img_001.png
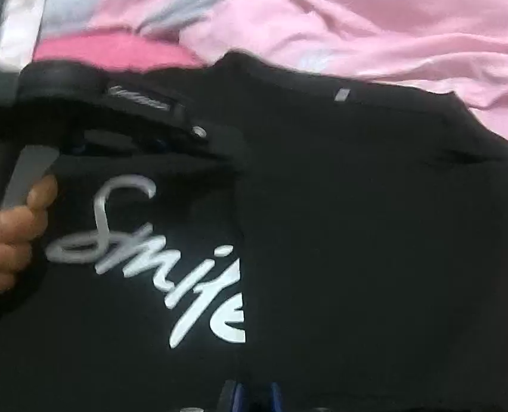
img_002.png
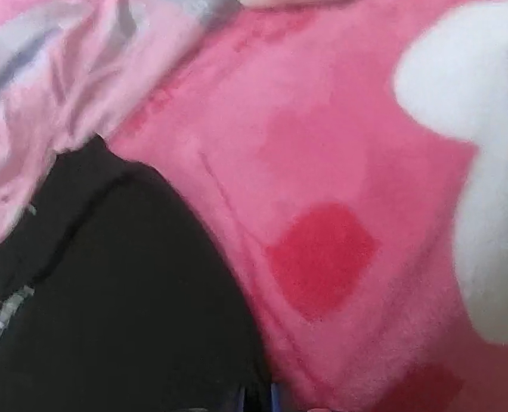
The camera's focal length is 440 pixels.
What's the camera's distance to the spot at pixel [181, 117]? approximately 18in
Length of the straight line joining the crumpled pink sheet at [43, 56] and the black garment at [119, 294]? approximately 24in
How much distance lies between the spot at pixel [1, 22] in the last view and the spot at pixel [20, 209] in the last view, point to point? approximately 18in
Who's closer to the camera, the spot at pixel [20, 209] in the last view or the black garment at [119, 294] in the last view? the black garment at [119, 294] in the last view
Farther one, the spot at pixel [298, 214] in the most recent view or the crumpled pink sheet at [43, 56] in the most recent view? the crumpled pink sheet at [43, 56] in the most recent view
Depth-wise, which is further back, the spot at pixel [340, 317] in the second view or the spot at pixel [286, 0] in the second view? the spot at pixel [286, 0] in the second view
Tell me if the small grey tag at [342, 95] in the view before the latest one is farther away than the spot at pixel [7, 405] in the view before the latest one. yes
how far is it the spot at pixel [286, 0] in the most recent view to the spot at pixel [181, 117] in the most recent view approximately 7in
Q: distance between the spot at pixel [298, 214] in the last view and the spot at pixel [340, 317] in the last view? approximately 2in
